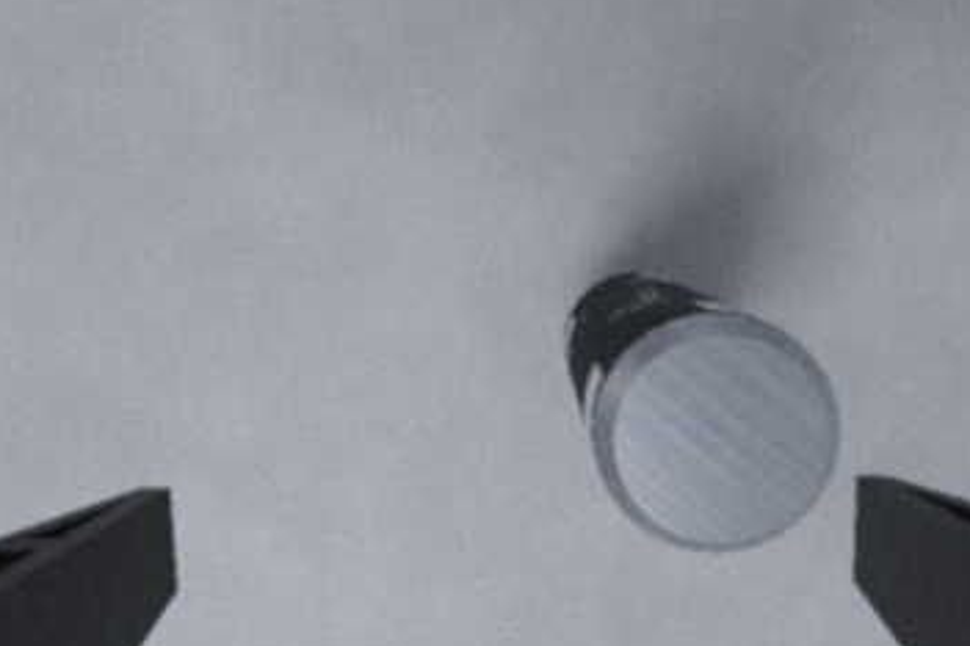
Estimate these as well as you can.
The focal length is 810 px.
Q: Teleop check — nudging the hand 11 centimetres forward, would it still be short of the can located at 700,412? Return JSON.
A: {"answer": false}
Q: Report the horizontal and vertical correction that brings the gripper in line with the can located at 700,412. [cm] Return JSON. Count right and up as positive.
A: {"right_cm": 4.0, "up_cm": 0.1}
